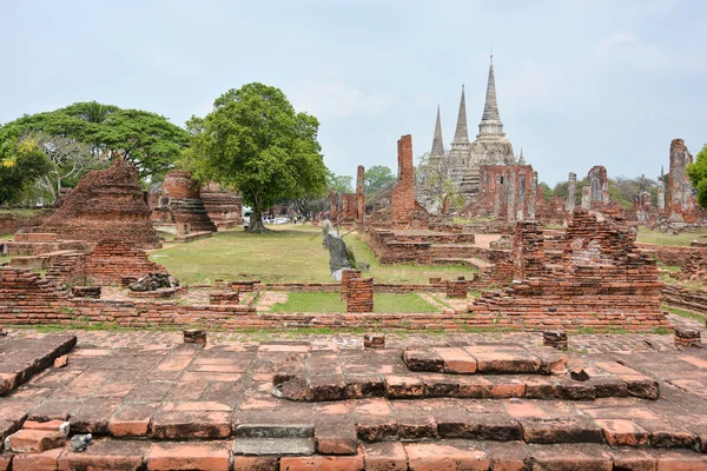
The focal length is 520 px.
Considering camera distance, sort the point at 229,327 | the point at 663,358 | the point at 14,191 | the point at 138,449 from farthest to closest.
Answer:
the point at 14,191 > the point at 229,327 > the point at 663,358 > the point at 138,449

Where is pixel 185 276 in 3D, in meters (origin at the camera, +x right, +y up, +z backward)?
(-3.66, -0.89, -11.23)

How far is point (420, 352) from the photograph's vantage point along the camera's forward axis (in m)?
3.77

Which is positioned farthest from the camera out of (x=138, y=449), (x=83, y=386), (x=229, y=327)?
(x=229, y=327)

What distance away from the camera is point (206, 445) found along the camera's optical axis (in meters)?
2.88

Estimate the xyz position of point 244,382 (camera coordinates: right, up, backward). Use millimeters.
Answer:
(-759, -1021, -3588)

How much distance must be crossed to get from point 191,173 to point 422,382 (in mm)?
27493

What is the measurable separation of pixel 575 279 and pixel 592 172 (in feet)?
116

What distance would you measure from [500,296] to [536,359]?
3869mm

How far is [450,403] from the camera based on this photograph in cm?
332

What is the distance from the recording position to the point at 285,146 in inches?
1011

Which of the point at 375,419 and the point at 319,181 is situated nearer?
the point at 375,419

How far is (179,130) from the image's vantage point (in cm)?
4000

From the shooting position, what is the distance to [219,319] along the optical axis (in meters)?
6.97

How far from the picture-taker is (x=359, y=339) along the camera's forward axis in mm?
6523

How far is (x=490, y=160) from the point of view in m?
57.4

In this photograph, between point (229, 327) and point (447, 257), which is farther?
point (447, 257)

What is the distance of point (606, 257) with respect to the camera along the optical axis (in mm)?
7566

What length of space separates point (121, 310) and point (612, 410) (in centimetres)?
605

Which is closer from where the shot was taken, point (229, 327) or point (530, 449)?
point (530, 449)

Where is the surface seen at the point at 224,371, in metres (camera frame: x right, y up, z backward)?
(-0.94, -0.99, -3.76)

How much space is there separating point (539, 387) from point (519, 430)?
47 centimetres

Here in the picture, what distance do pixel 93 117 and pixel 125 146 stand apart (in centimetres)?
628
